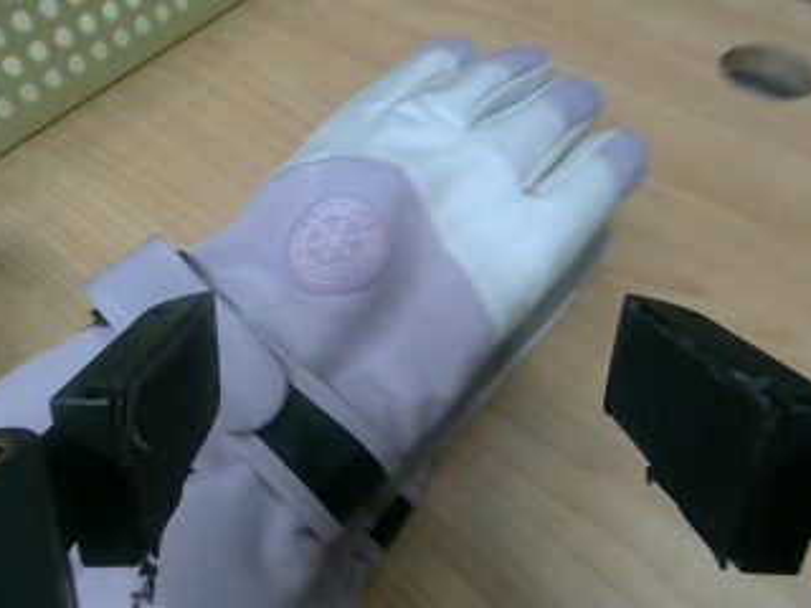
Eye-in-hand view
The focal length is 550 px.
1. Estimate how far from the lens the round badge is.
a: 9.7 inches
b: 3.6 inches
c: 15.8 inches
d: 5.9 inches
d
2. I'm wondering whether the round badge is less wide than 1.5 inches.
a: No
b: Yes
b
